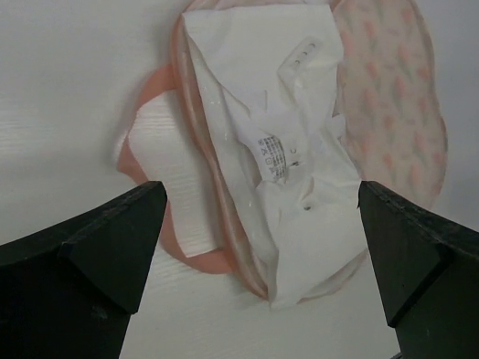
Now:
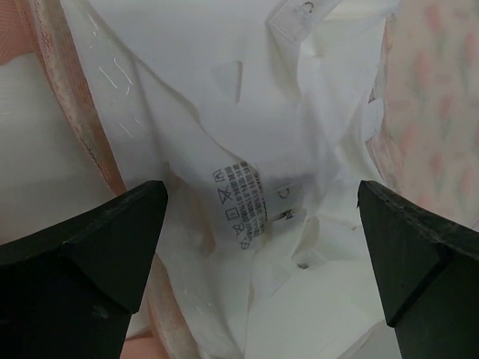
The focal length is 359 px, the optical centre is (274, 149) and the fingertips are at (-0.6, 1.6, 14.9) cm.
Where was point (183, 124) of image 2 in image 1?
[243, 117]
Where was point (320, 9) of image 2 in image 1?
[302, 63]
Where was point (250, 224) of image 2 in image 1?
[277, 168]
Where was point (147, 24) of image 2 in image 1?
[227, 72]
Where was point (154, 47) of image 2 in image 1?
[230, 82]
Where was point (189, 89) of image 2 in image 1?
[246, 101]
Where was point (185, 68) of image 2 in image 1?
[243, 91]
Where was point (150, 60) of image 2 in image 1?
[229, 87]
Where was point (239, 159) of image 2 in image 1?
[270, 134]
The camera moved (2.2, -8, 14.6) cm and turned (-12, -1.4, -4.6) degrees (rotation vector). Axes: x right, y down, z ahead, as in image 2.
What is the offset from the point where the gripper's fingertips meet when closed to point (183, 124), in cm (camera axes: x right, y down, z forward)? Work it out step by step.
Match in image 1: (243, 117)
Lens distortion: small
With the camera's turn undone = (243, 117) rotated by (12, 1.4, 4.6) degrees = (257, 37)
Disparity in y = 37 - 124 = -87 px
Pixels from centre = 37 - 149 = -112 px
Depth = (focal length × move down - pixels from centre × move ahead) / disparity = (359 × (-8) - (-112) × 14.6) / (-87) = (-2872 - (-1635.2)) / (-87) = -1236.8 / (-87) = 14.2 cm
Right of the camera = (x - centre x) × depth / focal length = (183 - 274) × 14.2 / 359 = -3.6 cm
Down from the camera = (y - centre y) × depth / focal length = (124 - 149) × 14.2 / 359 = -1.0 cm
Offset = (right, down, depth) - fingertips = (-3.6, -1.0, 14.2) - (-0.6, 1.6, 14.9) = (-3.0, -2.6, -0.7) cm
Between the fingers? no
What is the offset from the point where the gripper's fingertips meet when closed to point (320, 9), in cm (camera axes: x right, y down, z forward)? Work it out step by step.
Match in image 1: (302, 63)
Lens distortion: small
With the camera's turn undone = (302, 63) rotated by (12, 1.4, 4.6) degrees = (324, -19)
Disparity in y = -19 - 9 = -28 px
Pixels from centre = -19 - 149 = -168 px
Depth = (focal length × move down - pixels from centre × move ahead) / disparity = (359 × (-8) - (-168) × 14.6) / (-28) = (-2872 - (-2452.8)) / (-28) = -419.2 / (-28) = 15.0 cm
Right of the camera = (x - centre x) × depth / focal length = (320 - 274) × 15.0 / 359 = 1.9 cm
Down from the camera = (y - centre y) × depth / focal length = (9 - 149) × 15.0 / 359 = -5.8 cm
Offset = (right, down, depth) - fingertips = (1.9, -5.8, 15.0) - (-0.6, 1.6, 14.9) = (2.5, -7.4, 0.1) cm
Between the fingers? no
